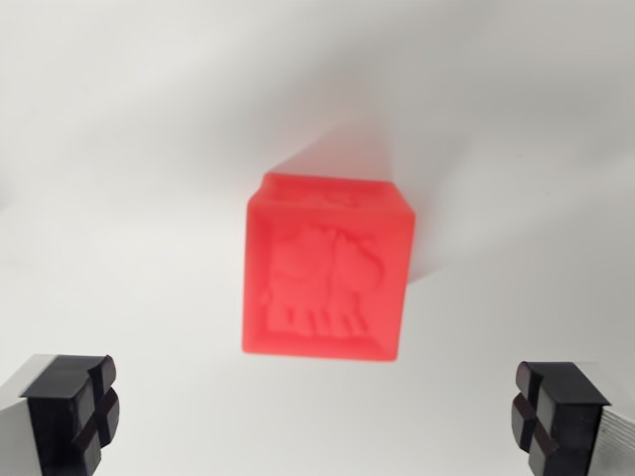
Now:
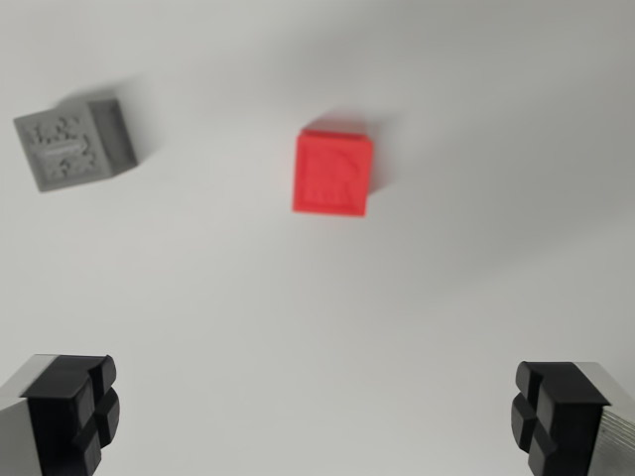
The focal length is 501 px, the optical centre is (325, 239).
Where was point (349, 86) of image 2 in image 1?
[362, 88]
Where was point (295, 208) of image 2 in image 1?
[248, 348]
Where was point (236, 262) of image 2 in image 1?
[154, 407]
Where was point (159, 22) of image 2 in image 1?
out of view
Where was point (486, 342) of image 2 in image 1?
out of view
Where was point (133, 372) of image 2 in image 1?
out of view
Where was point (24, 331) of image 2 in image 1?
out of view
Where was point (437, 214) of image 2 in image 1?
[524, 326]
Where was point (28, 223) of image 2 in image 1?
out of view
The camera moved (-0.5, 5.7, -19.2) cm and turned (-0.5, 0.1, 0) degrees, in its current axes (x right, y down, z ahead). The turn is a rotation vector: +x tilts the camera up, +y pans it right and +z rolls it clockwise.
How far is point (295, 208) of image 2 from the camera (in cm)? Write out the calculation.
In image 1: (248, 348)
Lens distortion: small
With the camera's turn undone = (248, 348) rotated by (0.5, -0.1, 0) degrees = (247, 343)
Parallax in y = 343 - 208 = 135 px
Pixels from centre = 343 - 239 = 104 px
Depth = (focal length * move down - pixels from centre * move ahead) / parallax = (501 * 5.7 - 104 * (-19.2)) / 135 = (2855.7 - (-1996.8)) / 135 = 4852.5 / 135 = 35.9 cm
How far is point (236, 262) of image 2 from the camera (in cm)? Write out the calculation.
In image 1: (154, 407)
Lens distortion: small
With the camera's turn undone = (154, 407) rotated by (0.5, -0.1, 0) degrees = (154, 402)
Parallax in y = 402 - 262 = 140 px
Pixels from centre = 402 - 239 = 163 px
Depth = (focal length * move down - pixels from centre * move ahead) / parallax = (501 * 5.7 - 163 * (-19.2)) / 140 = (2855.7 - (-3129.6)) / 140 = 5985.3 / 140 = 42.8 cm
